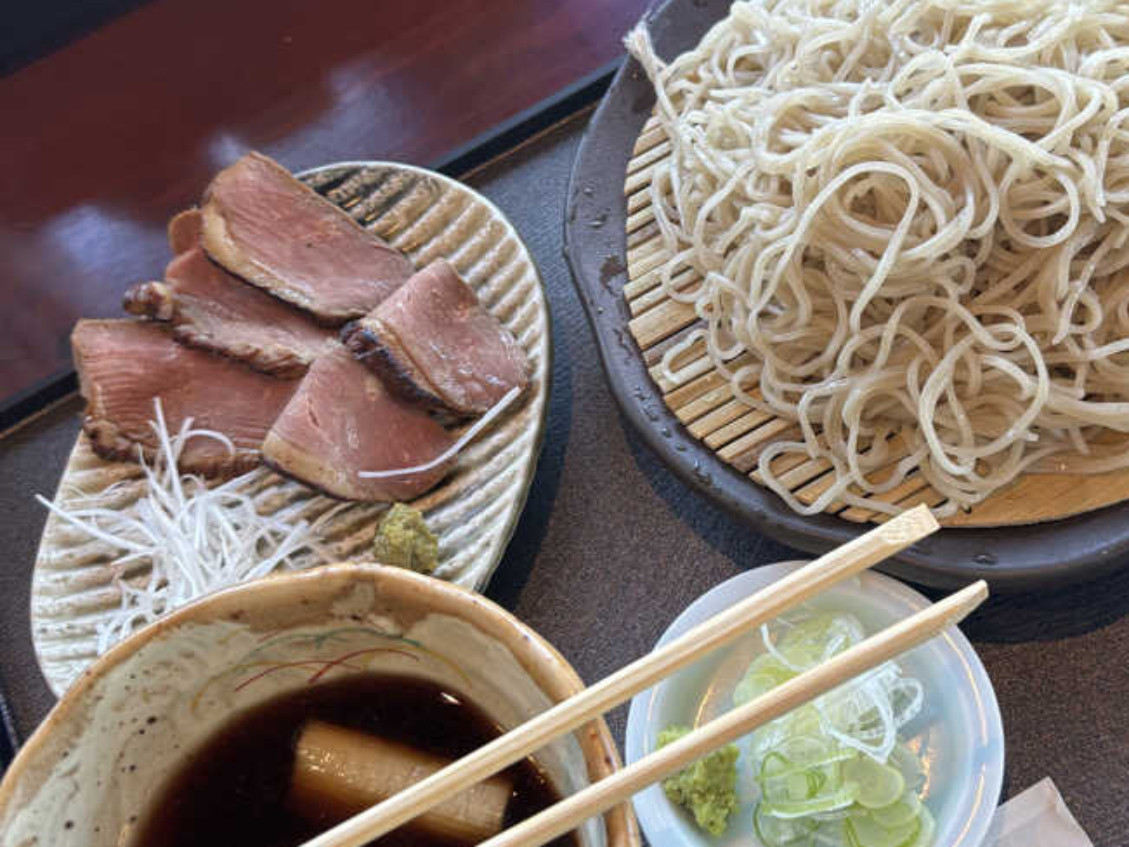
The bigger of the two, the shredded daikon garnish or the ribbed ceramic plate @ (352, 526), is the ribbed ceramic plate.
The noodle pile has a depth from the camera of 528 millimetres.
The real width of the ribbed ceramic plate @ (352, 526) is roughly 125 millimetres.
